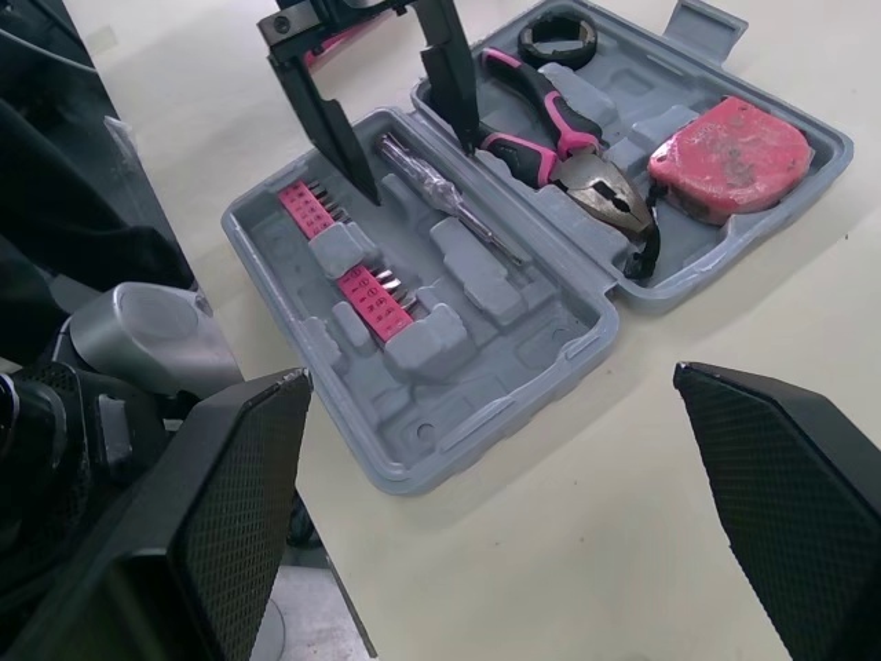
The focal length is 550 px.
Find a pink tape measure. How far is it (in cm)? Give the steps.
Location: (737, 145)
Endpoints: (683, 207), (780, 119)
Apparent size = sqrt((780 - 683)**2 + (207 - 119)**2) = 131 px
Actual size ~ 5.7 cm
Depth = focal length * actual size / apparent size = 550 * 5.7 / 131 = 23.9 cm
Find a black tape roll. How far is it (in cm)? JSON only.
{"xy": [558, 33], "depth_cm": 32.7}
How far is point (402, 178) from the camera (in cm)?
29.7
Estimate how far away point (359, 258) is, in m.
0.26
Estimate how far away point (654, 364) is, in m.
0.23
